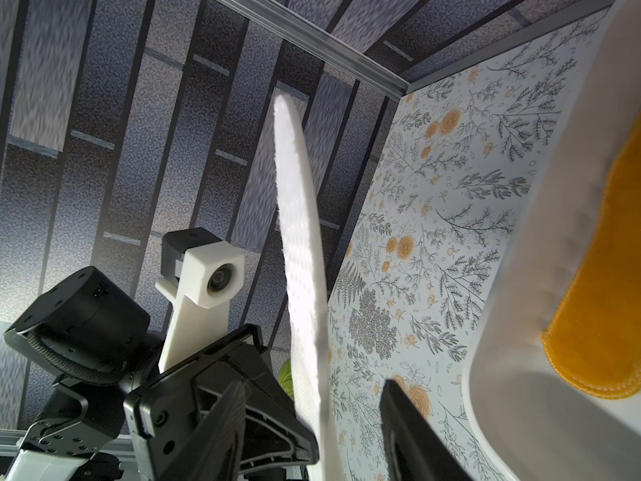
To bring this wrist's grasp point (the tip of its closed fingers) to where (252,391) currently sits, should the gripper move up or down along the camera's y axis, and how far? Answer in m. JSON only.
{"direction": "down", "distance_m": 0.028}

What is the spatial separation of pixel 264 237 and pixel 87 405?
47.5cm

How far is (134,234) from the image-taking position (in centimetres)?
57.3

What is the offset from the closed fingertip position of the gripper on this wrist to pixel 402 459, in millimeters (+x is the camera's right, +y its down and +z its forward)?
(27, 8, -16)

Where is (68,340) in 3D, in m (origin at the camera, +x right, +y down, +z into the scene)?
(-0.167, 0.062, 0.170)

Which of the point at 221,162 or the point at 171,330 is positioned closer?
the point at 171,330

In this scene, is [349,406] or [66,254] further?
[66,254]

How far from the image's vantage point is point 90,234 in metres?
0.550

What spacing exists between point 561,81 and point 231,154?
542 mm

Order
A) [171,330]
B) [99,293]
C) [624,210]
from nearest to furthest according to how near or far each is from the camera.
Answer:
1. [171,330]
2. [99,293]
3. [624,210]

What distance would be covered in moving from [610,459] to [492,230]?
202mm

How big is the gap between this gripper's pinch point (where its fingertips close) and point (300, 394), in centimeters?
5.2

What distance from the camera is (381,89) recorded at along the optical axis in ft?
2.125

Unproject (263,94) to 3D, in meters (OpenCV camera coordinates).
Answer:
(-0.124, -0.296, 0.584)

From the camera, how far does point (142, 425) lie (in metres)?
0.147

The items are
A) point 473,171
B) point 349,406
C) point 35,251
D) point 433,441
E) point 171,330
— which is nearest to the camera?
point 433,441

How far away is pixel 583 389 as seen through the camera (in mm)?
204

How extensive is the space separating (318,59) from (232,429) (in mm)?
671

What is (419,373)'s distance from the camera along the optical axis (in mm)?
365

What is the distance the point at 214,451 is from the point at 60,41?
28.17 inches

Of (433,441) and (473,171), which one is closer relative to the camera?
(433,441)

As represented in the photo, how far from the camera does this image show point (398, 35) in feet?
1.644

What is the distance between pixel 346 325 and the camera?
0.569 meters

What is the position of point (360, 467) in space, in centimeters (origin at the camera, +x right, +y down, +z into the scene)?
(6.1, 32.9, 41.9)

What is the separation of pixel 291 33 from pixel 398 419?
0.661 m

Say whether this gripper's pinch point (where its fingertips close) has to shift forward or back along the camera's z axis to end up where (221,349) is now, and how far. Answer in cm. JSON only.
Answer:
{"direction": "forward", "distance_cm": 7.4}

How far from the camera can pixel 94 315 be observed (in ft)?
0.577
